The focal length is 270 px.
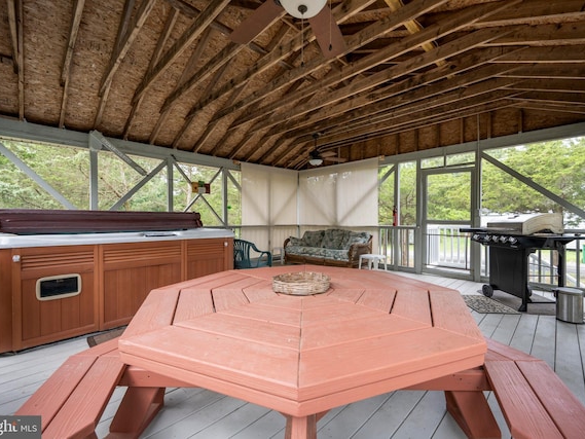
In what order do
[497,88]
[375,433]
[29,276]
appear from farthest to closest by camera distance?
[497,88] > [29,276] > [375,433]

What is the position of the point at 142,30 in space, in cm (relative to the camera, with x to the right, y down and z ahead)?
(-211, -267, 393)

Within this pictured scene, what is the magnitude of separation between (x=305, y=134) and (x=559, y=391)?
6.43 metres

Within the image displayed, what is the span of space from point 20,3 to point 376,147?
21.6 feet

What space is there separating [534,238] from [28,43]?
6992 mm

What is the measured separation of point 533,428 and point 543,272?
18.2 ft

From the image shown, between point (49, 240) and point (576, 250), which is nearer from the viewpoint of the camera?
point (49, 240)

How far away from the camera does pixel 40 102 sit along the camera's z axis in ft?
14.5

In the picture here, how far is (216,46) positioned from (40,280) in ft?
12.4

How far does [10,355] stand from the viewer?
2.49 m

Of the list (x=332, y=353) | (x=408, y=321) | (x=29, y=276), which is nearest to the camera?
(x=332, y=353)

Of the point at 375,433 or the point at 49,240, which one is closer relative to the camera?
the point at 375,433

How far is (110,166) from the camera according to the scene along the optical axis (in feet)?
34.2

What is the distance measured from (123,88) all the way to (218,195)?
7218mm

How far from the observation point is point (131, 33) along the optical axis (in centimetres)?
319

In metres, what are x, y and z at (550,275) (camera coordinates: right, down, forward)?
(4.35, 0.94, 4.50)

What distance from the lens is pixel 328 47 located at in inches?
100

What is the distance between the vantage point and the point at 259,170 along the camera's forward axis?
766 centimetres

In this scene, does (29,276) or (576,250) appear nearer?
(29,276)

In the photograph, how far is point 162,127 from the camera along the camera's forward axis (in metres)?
5.81

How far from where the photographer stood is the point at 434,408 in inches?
69.0

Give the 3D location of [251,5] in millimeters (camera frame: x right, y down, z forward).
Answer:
(-495, -2597, 3343)

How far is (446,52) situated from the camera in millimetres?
3260
